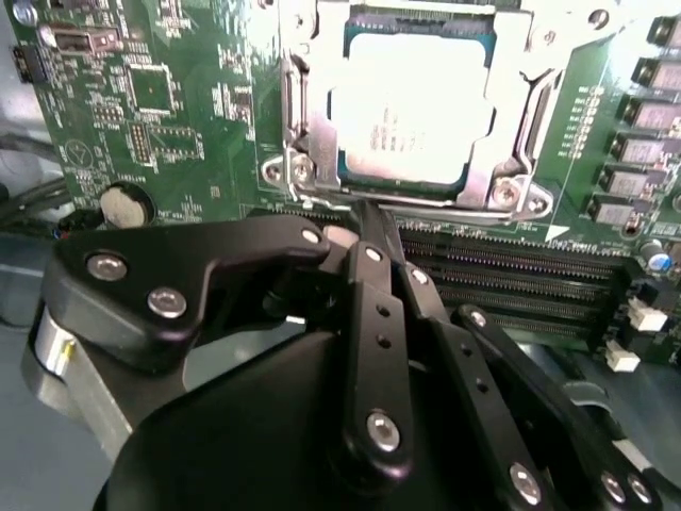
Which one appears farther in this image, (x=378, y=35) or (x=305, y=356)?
(x=378, y=35)

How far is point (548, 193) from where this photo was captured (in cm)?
14.1

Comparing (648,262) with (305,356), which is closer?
(305,356)

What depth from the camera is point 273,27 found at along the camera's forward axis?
13.1 centimetres

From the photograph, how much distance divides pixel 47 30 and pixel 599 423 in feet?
0.757

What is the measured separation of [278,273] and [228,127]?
7.3cm

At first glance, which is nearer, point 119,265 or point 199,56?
point 119,265

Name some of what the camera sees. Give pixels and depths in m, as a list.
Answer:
- cpu [416,112]: 0.129 m

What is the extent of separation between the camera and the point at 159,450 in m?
0.055

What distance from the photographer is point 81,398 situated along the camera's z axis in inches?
2.80

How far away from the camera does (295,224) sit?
11.5cm

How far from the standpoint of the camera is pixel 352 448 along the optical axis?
0.061 m

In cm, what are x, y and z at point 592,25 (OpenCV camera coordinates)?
(6.9, -6.2, 11.3)

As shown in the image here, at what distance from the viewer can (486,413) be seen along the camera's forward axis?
8.0 centimetres

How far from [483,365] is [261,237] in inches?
2.35

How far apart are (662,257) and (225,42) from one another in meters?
0.159

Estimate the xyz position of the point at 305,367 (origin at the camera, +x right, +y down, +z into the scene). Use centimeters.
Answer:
(-0.6, 2.2, 7.9)

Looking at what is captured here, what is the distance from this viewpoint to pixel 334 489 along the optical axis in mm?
61
